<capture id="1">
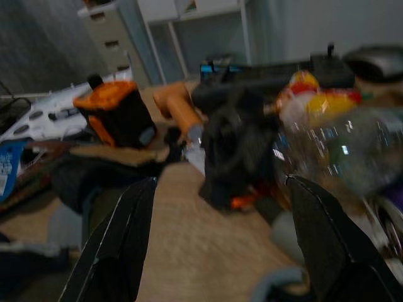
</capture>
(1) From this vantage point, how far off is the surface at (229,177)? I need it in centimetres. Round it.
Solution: About 20 cm
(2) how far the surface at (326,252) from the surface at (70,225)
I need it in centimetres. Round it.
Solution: About 24 cm
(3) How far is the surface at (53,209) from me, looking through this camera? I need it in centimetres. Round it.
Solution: About 29 cm
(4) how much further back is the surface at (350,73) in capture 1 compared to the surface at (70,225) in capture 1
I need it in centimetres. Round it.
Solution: About 5 cm
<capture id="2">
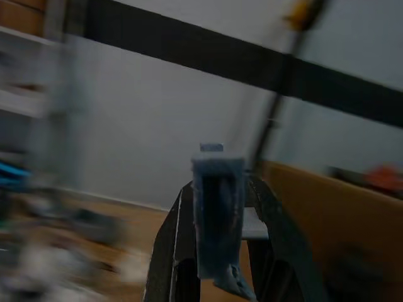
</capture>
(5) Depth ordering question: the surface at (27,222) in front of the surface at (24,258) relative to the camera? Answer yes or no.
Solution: No
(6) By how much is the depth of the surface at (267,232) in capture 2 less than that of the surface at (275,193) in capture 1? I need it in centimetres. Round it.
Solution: 14 cm
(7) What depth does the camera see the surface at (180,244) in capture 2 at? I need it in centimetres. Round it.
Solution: About 7 cm
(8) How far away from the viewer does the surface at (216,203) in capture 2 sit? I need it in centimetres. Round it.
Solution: About 6 cm
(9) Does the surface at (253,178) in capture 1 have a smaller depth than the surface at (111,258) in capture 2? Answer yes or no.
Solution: Yes
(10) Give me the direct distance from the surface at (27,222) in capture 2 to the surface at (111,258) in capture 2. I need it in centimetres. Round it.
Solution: About 15 cm
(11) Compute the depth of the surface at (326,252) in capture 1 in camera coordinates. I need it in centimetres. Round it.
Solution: About 7 cm
